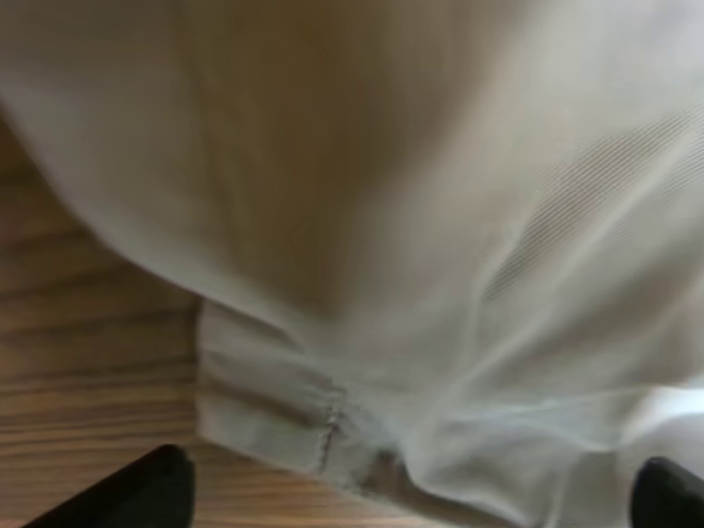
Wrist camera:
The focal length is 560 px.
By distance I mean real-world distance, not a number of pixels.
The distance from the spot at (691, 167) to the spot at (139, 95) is 8.2 centimeters.
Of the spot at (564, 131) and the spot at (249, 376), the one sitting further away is the spot at (249, 376).
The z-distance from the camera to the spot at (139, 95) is 8.0 centimeters.
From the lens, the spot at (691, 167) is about 8.1 centimeters away.
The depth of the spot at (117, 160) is 8.8 centimeters.
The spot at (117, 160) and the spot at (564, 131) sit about 6.7 centimeters from each other.
